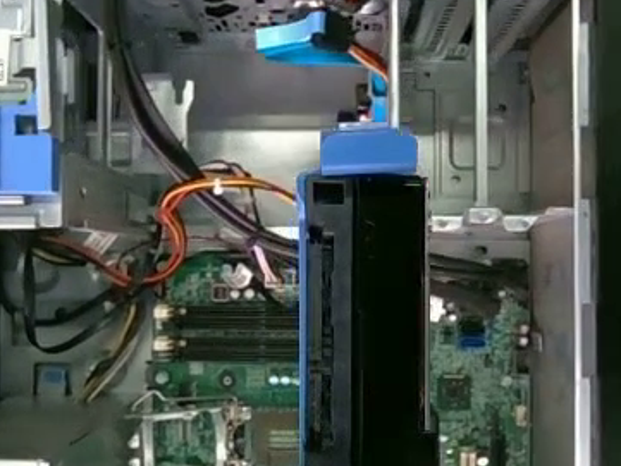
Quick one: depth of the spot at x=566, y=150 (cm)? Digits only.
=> 36.1
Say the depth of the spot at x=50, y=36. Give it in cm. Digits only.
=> 28.1
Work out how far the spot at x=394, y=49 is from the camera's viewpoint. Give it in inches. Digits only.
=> 12.4
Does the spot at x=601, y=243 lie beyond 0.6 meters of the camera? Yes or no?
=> No
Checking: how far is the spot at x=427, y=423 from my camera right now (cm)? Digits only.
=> 13.2
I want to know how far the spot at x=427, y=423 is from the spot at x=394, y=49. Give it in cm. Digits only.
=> 22.2
